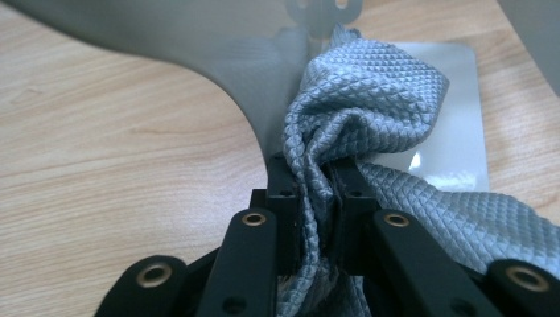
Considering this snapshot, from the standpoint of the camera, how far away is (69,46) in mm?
215

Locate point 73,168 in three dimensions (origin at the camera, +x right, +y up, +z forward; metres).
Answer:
(-0.118, -0.005, 0.162)

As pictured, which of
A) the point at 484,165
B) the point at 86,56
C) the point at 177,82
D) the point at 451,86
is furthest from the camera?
the point at 86,56

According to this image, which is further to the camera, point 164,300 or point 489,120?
point 489,120

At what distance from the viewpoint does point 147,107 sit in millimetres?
175

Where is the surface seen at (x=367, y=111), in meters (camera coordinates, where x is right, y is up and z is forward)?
(0.029, 0.016, 0.094)

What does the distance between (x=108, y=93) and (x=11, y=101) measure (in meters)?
0.07

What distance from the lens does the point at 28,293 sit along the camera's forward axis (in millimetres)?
132

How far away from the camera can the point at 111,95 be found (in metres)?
0.18

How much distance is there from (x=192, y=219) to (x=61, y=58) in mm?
173

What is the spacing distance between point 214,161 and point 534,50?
18.2 cm

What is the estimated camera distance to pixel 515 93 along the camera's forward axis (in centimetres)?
14.4

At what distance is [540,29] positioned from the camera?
0.526 feet

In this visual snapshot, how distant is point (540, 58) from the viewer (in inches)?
5.97

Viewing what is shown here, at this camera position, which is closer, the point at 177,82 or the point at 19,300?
the point at 19,300

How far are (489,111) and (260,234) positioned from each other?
13.8 cm

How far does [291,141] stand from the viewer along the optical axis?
0.302 feet

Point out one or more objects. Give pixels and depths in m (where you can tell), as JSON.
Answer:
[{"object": "curved side panel", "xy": [198, 45]}, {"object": "grey cloth", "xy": [359, 99], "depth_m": 0.093}]
